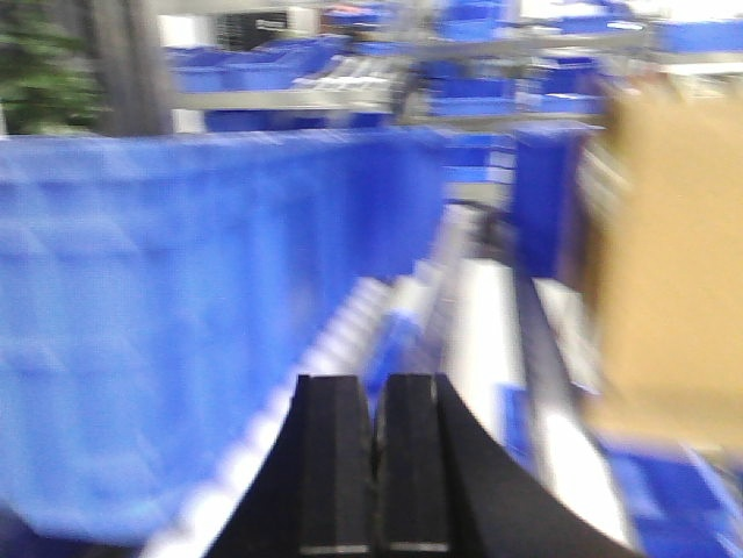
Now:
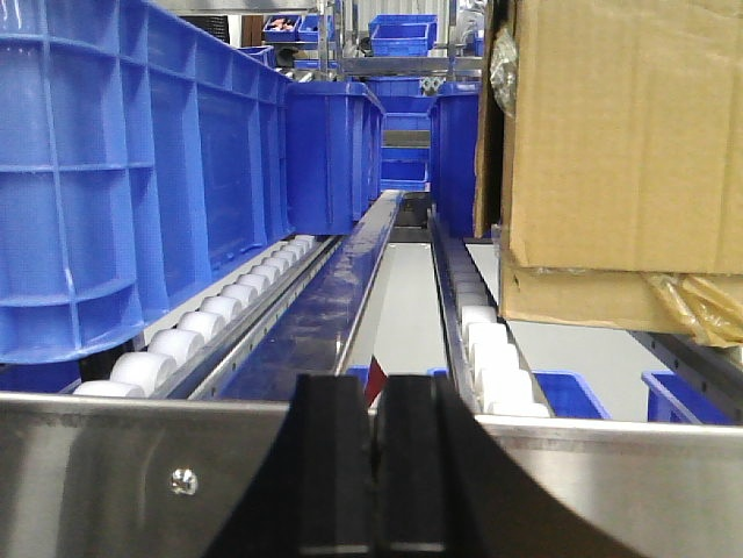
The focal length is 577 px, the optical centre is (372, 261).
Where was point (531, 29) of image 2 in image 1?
[635, 155]
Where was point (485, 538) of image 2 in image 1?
on the gripper
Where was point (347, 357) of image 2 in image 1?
hidden
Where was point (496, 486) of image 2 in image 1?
on the gripper
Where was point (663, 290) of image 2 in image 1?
out of view
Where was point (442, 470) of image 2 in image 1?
on the gripper
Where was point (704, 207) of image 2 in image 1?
out of view
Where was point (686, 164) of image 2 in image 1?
out of view
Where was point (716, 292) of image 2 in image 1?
out of view
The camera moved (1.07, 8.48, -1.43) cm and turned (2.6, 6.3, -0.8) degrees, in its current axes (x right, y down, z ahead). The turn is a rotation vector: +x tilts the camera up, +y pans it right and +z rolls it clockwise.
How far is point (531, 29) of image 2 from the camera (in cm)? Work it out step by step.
Same point in image 1: (635, 155)
Lens distortion: small
Corrected for the turn = (635, 155) rotated by (-2.6, -6.3, 0.8) degrees = (561, 189)
Shift in y = 189 − 29 = 160 px
Pixels from centre = 189 − 261 = -72 px
Depth = (focal length × move down − pixels from centre × move ahead) ÷ shift = (577 × 8.48 − (-72) × (-1.43)) ÷ 160 = (4892.96 − 102.96) ÷ 160 = 4790 ÷ 160 = 29.9 cm
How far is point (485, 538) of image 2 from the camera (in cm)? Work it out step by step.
Same point in image 1: it moves with the camera, so can't triangulate
Depth ≈ 6.3 cm
